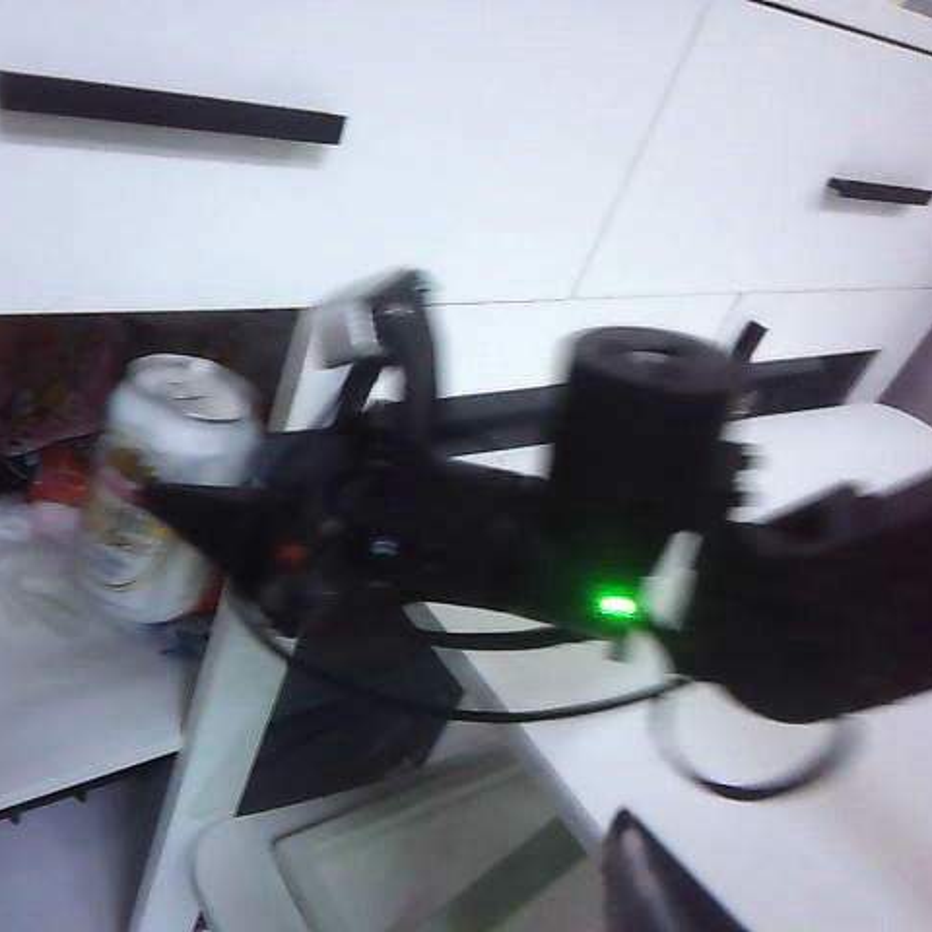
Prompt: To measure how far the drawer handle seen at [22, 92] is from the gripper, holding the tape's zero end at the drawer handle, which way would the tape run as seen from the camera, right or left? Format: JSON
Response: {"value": "right"}

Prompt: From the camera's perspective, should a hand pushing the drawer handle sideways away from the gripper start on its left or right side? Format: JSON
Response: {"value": "right"}

